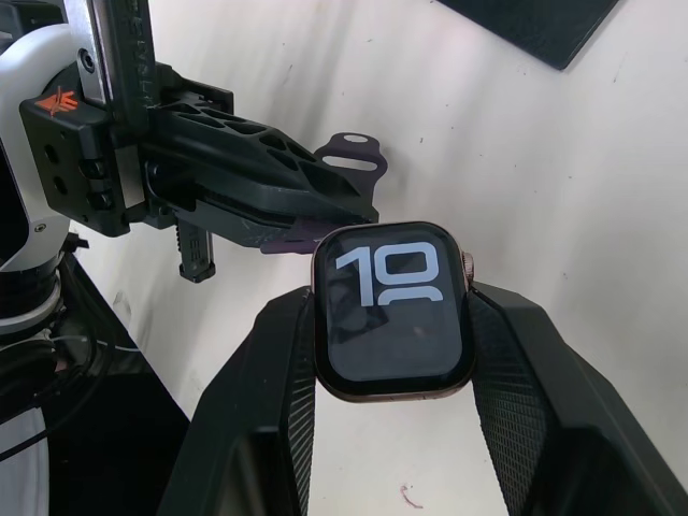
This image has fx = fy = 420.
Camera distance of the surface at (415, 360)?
I'd say 8.6 centimetres.

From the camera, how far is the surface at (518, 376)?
The camera is 6.6 centimetres from the surface at (518, 376).

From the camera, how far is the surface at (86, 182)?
I'd estimate 11.3 centimetres.

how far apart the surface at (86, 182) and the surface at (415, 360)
Close to 9.8 centimetres.

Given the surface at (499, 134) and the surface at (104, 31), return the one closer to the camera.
Closer: the surface at (104, 31)

